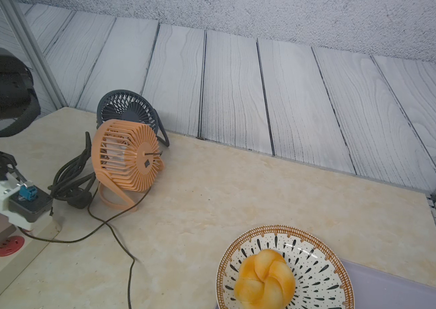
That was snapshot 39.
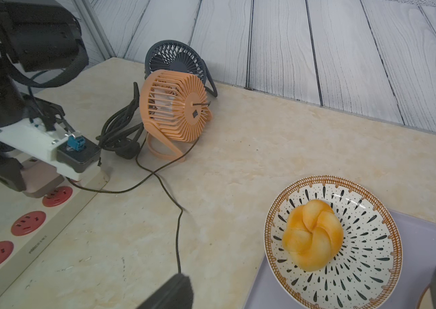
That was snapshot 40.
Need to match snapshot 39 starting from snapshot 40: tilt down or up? up
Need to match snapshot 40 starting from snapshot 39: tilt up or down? down
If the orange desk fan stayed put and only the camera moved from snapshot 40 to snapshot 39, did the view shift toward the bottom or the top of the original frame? the top
